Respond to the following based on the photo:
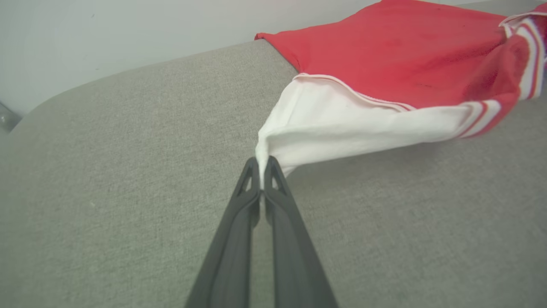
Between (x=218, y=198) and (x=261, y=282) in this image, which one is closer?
(x=261, y=282)

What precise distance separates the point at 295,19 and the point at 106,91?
1.475 feet

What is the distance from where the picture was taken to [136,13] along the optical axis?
434 millimetres

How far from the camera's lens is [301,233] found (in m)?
0.064

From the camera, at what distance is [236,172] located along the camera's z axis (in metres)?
0.173

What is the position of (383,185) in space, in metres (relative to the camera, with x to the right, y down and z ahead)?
(0.084, 0.029, 0.155)

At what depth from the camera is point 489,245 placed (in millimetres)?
128

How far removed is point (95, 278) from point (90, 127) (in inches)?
7.03

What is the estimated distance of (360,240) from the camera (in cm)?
13.6

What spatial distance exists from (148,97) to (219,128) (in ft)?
0.410

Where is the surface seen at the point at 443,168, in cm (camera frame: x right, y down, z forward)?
(13.5, 1.6, 16.0)

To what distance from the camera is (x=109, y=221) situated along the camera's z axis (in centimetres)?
16.0

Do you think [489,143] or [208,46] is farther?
[208,46]

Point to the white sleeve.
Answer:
(341, 128)

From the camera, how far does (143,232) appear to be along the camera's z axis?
0.498ft

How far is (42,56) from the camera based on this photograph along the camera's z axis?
0.440 metres

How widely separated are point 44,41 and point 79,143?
16.41 inches

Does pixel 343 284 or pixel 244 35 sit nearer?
pixel 343 284
